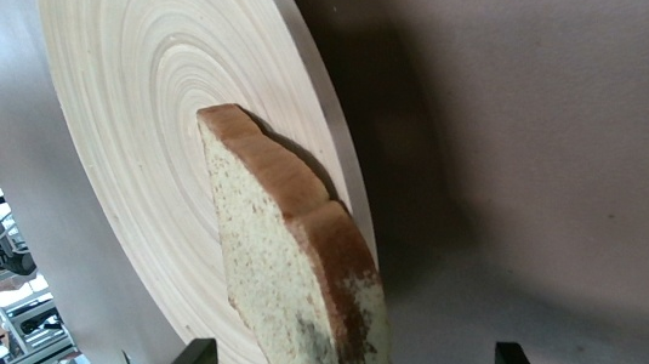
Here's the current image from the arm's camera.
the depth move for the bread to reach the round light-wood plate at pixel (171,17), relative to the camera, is farther
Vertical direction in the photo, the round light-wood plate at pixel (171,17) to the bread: down.
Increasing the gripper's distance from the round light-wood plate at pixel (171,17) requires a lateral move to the right.
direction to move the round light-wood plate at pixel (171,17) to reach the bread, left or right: right
